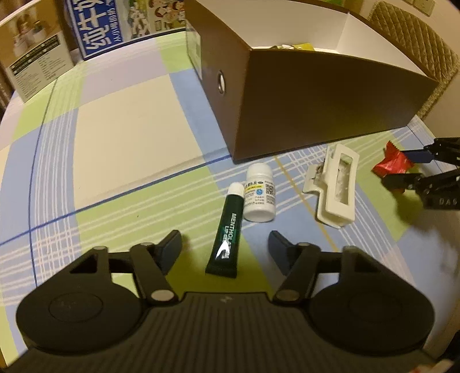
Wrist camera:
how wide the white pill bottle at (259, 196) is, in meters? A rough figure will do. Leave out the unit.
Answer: 0.03
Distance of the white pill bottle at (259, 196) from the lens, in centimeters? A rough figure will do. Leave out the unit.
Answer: 17
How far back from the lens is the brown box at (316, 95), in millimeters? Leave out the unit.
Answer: 156
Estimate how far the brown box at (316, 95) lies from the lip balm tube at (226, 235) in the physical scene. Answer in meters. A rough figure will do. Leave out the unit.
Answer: 0.14
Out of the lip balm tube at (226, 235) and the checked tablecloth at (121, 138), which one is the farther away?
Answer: checked tablecloth
